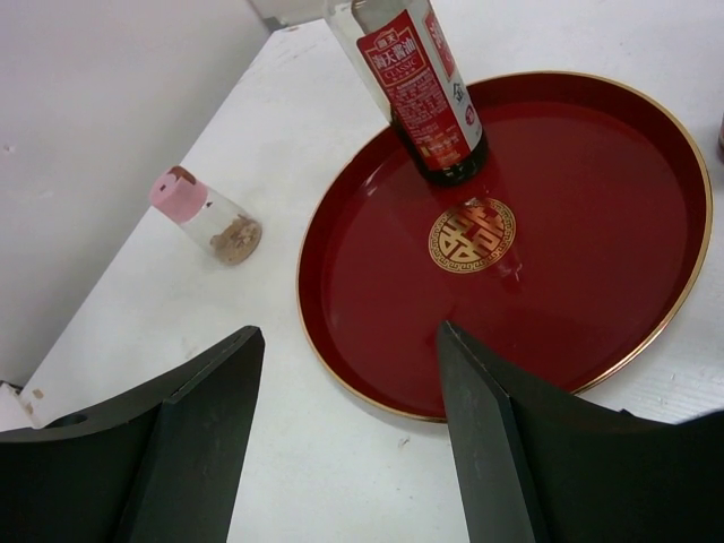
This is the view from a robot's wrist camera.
1. In this image, is the pink-capped jar @ (224, 231) narrower than 1.4 inches?
no
2. Across, is the gold emblem bigger than 4 inches?
no
3. Give an estimate of the overall length of the pink-capped jar @ (224, 231).
~4.6 inches
4. Please report the distance between the lens and the tray.
~11.9 inches
